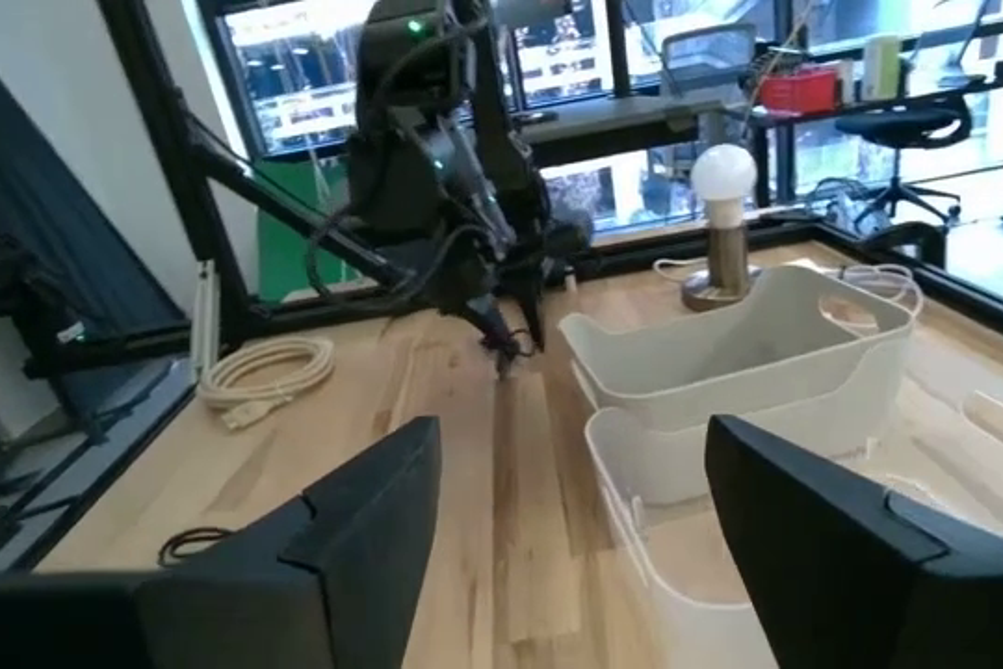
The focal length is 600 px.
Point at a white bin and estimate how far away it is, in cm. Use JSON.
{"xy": [825, 359], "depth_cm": 33.6}
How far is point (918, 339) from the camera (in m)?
0.486
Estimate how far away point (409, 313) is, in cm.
74.9
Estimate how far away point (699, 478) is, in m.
0.347
